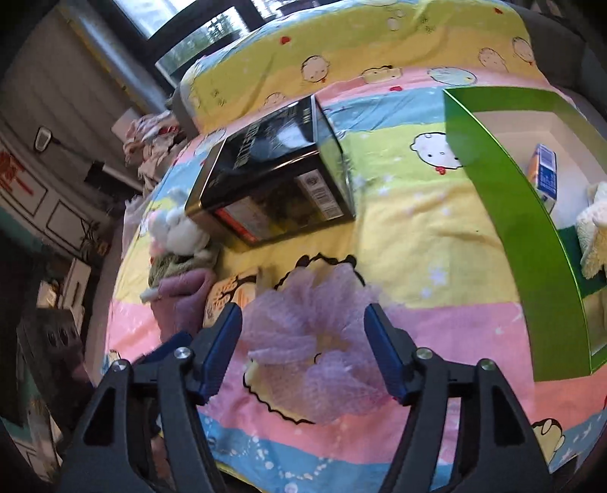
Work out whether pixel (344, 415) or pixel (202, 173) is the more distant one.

pixel (202, 173)

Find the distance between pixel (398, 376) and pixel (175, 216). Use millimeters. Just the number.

260

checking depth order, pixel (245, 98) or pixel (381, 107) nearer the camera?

pixel (381, 107)

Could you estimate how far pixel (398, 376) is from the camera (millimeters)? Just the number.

68

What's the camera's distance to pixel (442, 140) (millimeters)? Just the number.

226

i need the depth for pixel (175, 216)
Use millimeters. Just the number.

236

